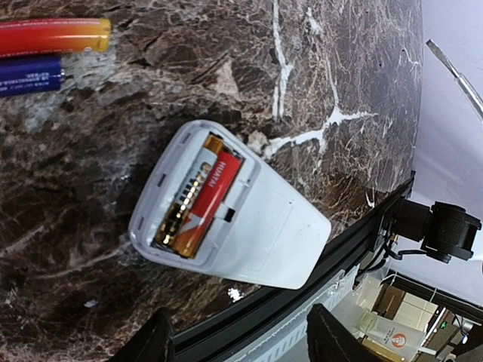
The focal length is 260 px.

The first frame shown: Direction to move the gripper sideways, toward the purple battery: left.
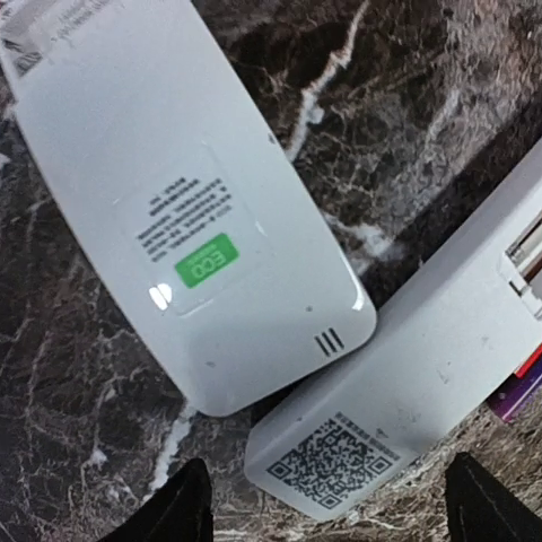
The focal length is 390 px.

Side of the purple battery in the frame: right.
